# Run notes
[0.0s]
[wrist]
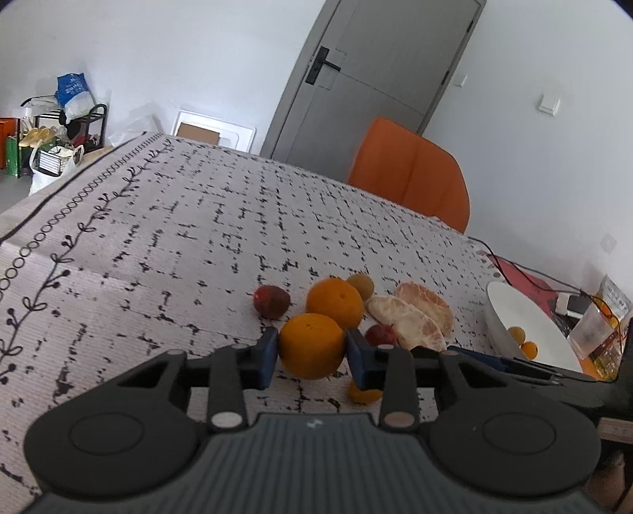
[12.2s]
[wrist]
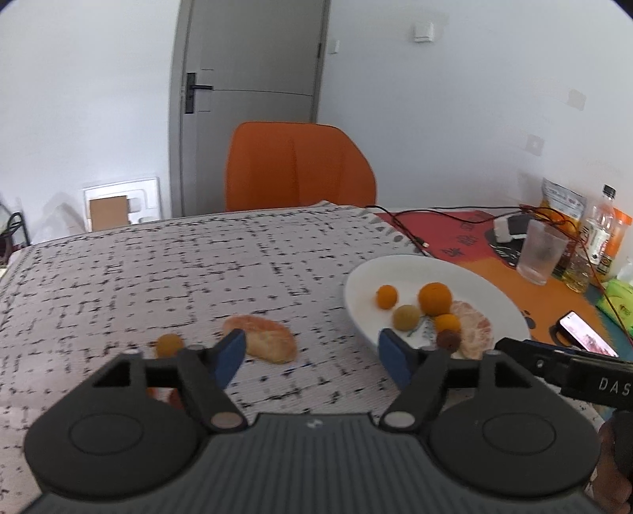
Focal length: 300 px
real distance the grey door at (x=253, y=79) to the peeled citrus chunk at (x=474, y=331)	1.66m
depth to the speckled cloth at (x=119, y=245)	0.37m
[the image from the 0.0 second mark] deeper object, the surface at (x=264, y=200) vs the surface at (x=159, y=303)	the surface at (x=264, y=200)
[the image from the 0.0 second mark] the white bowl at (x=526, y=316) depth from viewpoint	0.35m
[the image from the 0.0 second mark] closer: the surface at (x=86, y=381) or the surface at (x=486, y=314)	the surface at (x=86, y=381)
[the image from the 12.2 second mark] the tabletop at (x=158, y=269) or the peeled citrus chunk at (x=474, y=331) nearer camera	the peeled citrus chunk
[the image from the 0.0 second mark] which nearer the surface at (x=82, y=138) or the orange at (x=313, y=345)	the orange at (x=313, y=345)
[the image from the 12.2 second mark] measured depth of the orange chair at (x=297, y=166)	0.83m
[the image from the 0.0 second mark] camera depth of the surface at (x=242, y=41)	1.20m
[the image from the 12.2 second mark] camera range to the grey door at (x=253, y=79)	1.40m
